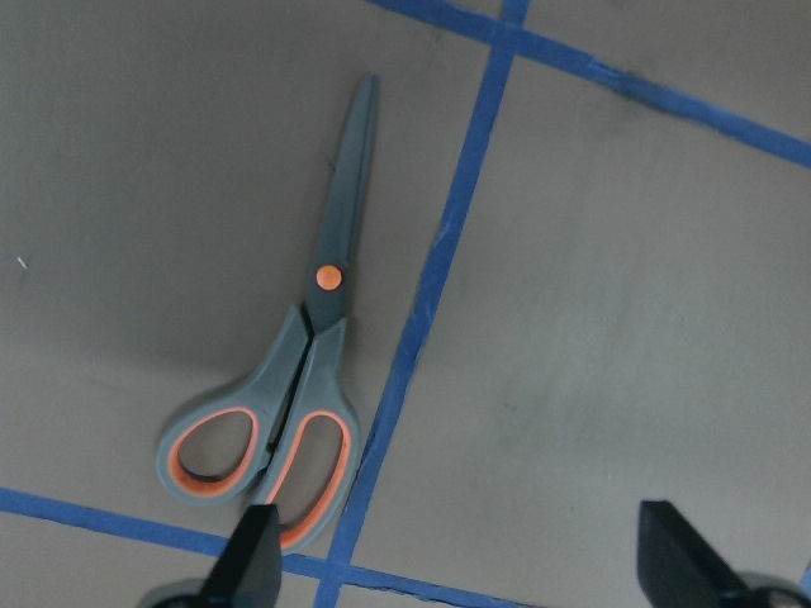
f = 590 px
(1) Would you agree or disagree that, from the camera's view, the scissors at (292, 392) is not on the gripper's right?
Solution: agree
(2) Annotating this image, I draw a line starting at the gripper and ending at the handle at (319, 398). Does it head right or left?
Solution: left
